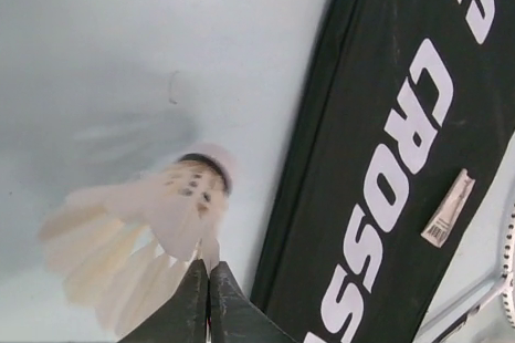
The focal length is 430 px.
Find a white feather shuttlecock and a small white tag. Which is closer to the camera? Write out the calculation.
White feather shuttlecock: at (124, 242), depth ≈ 18.8 cm
Small white tag: at (440, 225), depth ≈ 32.8 cm
Comparison: 18.8 < 32.8
Closer to the camera: white feather shuttlecock
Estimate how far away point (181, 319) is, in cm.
9.6
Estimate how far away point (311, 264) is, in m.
0.259
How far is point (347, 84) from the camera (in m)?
0.255
